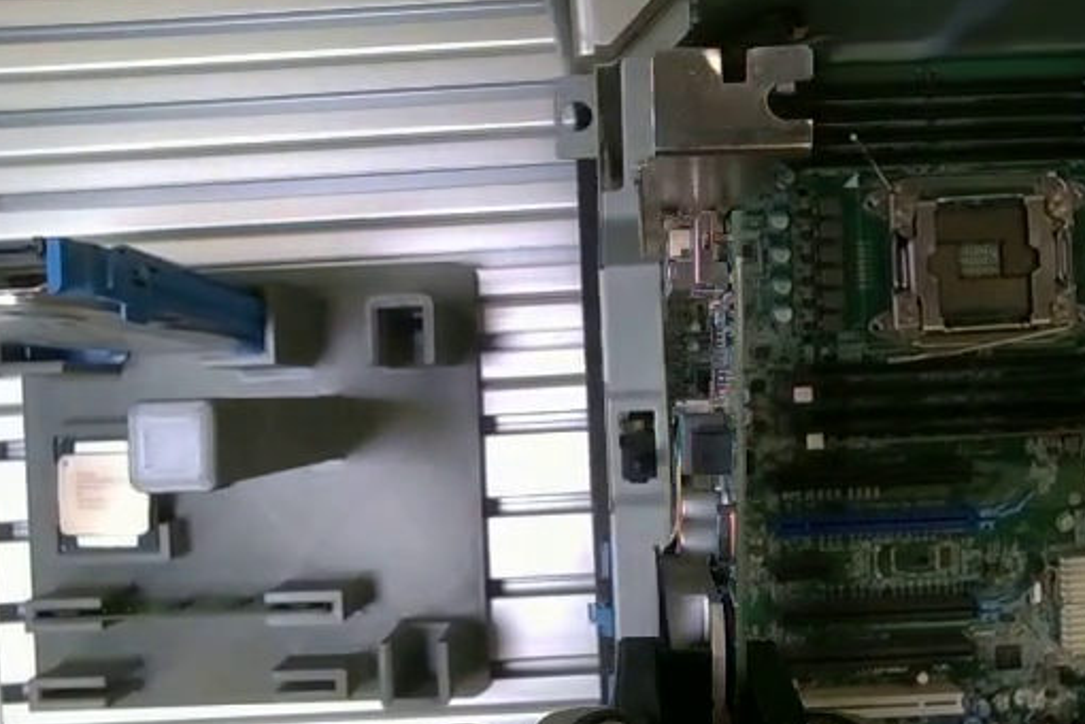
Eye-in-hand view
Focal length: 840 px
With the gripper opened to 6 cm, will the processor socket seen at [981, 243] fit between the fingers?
no
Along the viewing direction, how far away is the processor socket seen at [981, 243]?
Somewhere near 37.6 cm.
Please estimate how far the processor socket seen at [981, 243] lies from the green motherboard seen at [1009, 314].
My estimate is 3.4 cm.
